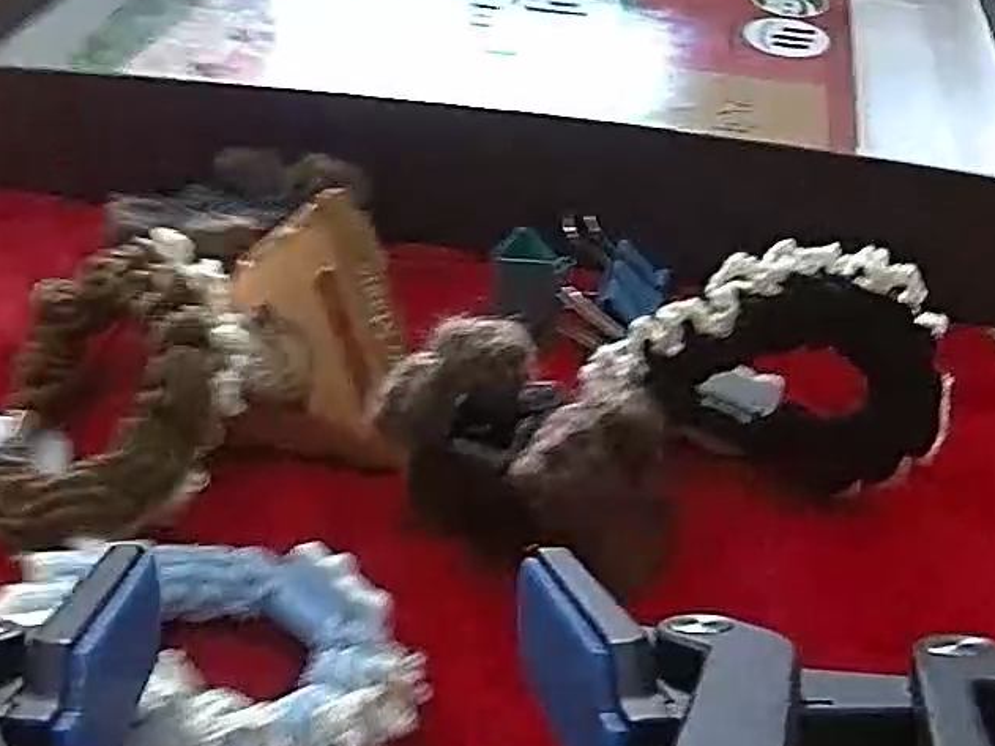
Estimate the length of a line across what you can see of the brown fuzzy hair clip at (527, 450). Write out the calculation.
True size ≈ 5.8 cm
Edge pixels: (385, 379), (670, 521)
Size in pixels = √((670 - 385)² + (521 - 379)²) = 318 px
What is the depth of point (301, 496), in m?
0.235
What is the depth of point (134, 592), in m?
0.111
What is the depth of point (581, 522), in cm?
19.6
